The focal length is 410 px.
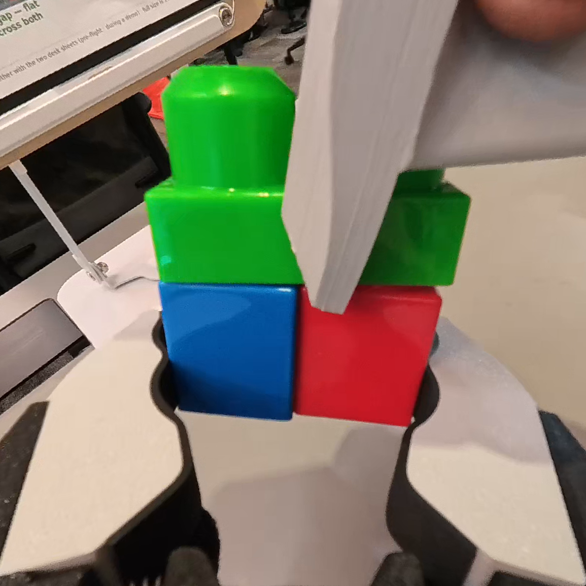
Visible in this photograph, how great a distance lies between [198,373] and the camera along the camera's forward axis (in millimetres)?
100

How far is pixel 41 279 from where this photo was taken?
44.7cm

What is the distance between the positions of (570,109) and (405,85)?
2.5 cm

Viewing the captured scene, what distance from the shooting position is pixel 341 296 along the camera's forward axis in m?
0.078

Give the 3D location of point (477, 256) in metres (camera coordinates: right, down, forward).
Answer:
(0.133, -0.023, 0.296)

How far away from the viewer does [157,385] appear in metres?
0.090

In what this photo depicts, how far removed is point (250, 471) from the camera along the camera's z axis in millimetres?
220

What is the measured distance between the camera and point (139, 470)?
0.069 metres

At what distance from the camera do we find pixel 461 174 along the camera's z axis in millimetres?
375

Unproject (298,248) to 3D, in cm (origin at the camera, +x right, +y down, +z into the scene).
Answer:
(0.1, -0.7, 7.8)

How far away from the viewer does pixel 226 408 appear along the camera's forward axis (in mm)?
104

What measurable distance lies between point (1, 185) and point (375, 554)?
38.70 inches

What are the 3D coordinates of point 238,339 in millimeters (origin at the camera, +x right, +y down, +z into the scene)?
(-13, 12, 95)

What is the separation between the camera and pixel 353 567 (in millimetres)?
171
